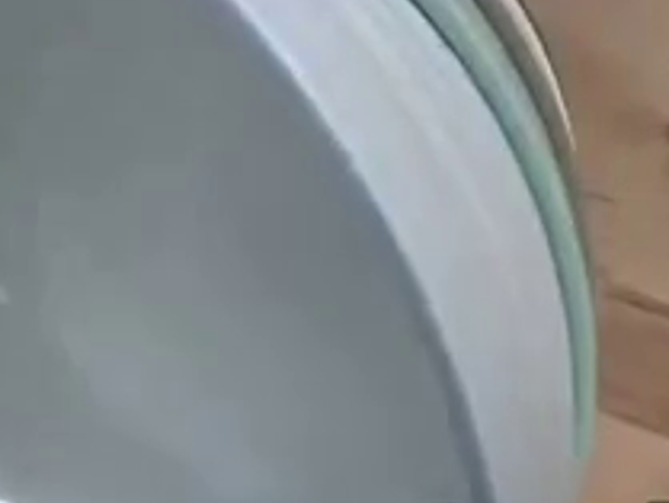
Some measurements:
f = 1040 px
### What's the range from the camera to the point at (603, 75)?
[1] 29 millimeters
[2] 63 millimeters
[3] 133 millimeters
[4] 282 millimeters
4

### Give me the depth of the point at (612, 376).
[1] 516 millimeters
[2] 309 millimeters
2

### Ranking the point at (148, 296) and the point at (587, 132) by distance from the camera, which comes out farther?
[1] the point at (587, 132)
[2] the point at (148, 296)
1

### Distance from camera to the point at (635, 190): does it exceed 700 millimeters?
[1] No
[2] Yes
1

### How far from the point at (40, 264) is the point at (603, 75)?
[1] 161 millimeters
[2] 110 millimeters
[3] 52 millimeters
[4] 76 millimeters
1

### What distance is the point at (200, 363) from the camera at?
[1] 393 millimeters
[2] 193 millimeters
2

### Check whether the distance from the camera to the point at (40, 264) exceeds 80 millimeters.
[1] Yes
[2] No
1

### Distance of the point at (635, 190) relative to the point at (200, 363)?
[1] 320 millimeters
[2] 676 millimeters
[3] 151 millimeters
3

